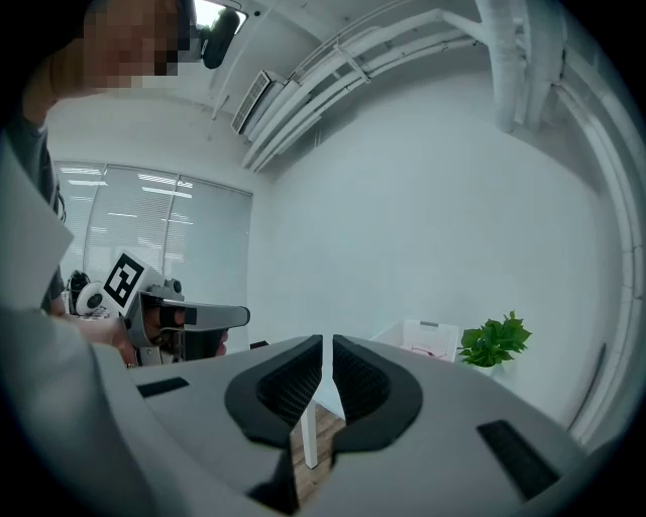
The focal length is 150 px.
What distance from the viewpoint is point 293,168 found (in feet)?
6.180

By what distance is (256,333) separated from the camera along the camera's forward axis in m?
2.027

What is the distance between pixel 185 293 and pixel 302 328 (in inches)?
58.66

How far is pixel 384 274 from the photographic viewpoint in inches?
37.52

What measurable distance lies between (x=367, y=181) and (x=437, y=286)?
87.7 centimetres

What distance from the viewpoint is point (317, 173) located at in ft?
4.977

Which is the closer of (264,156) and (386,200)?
(386,200)

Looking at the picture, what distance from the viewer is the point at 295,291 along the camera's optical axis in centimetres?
160.9

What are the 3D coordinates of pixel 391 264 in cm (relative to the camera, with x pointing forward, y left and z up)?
(92.5, -42.1, -4.2)

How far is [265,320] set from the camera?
2.153 meters

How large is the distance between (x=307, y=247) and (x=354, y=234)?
565mm

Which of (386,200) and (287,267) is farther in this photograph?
(287,267)

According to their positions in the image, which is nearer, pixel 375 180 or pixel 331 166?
pixel 375 180

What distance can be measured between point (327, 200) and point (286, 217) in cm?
71.9

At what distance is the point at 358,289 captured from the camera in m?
1.074

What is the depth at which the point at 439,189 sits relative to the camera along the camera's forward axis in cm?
72.5

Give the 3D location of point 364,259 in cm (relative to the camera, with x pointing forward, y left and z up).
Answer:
(106.2, -28.3, -1.1)
